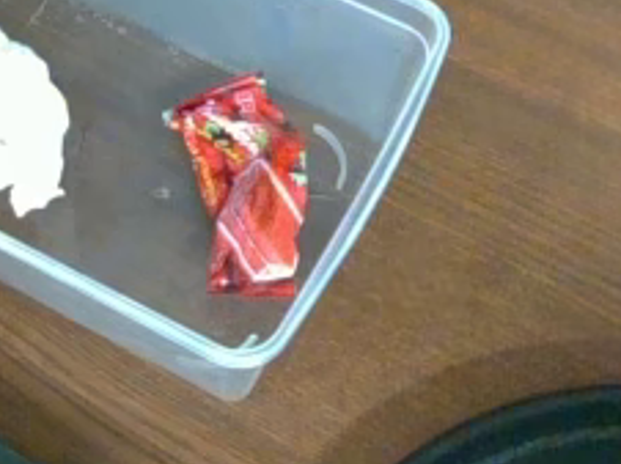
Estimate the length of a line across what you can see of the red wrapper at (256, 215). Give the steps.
Physical size ≈ 10.9 cm
Opposite edges: (223, 86), (277, 296)
Apparent size = √((277 - 223)² + (296 - 86)²) = 217 px
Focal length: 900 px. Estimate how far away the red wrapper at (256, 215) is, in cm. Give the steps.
Depth = focal length · physical size / apparent size = 900 · 10.9 / 217 = 45.2 cm
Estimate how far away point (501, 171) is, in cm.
46.0
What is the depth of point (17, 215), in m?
0.440
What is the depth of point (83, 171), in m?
0.454
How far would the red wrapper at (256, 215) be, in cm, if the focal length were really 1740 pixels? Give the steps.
Depth = focal length · physical size / apparent size = 1740 · 10.9 / 217 = 87.4 cm
